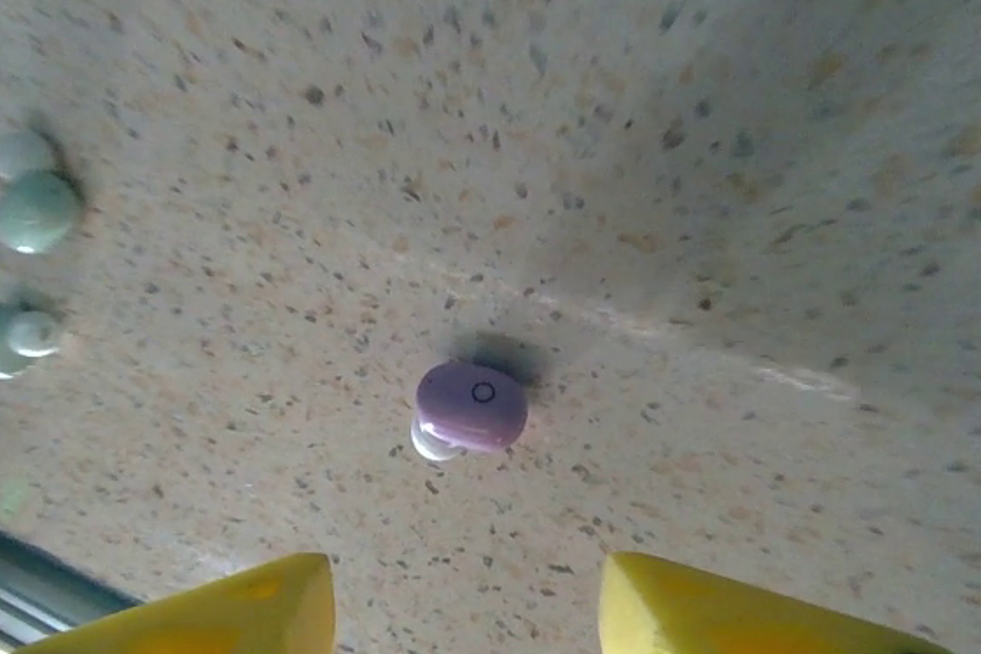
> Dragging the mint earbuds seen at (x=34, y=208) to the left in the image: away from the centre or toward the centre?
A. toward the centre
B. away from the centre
B
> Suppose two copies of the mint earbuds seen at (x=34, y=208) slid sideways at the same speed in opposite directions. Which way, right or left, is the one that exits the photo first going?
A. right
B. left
B
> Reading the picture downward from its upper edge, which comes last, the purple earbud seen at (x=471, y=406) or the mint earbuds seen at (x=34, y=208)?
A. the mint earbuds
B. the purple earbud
B
